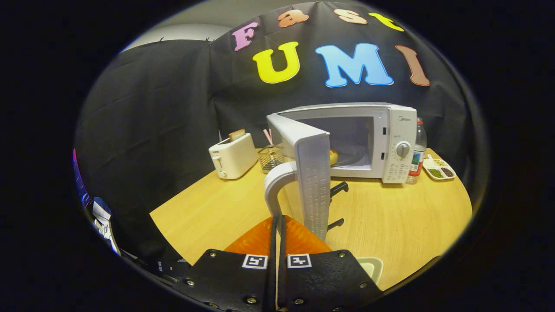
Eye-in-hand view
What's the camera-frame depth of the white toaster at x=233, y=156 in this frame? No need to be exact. 523mm
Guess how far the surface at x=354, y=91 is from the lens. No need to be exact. 532mm
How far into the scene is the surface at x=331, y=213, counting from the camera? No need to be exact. 289mm
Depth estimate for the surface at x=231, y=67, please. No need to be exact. 733mm
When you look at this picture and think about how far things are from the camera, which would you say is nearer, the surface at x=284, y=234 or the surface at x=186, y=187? The surface at x=284, y=234
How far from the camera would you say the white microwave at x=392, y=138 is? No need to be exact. 252mm
